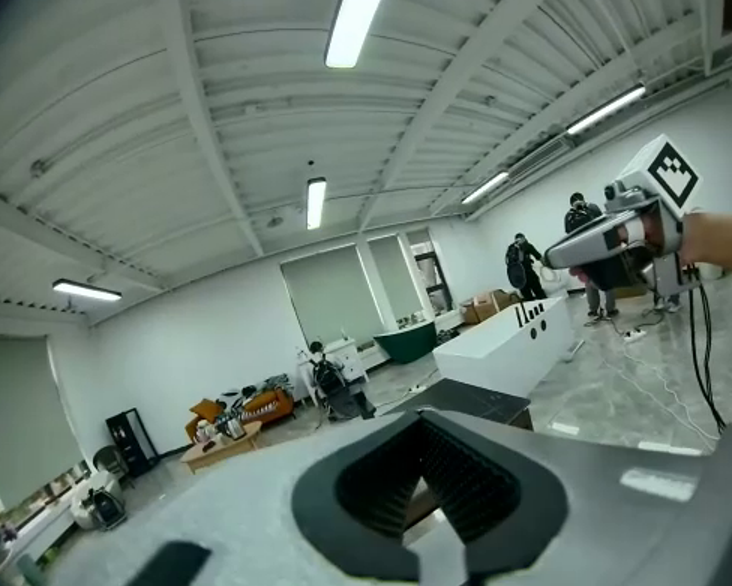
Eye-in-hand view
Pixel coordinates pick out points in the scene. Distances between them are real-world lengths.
Between the spot at pixel (246, 345) and the spot at pixel (486, 230), the distance is 5.88 meters.
The direct distance between the spot at pixel (207, 355) and the spot at pixel (410, 212) works out to 4.87 meters.
Taking depth into account, the spot at pixel (452, 373) and the spot at pixel (612, 388) are 1.38 meters apart.
The estimated depth of the spot at pixel (612, 388) from the camera is 0.98 meters.
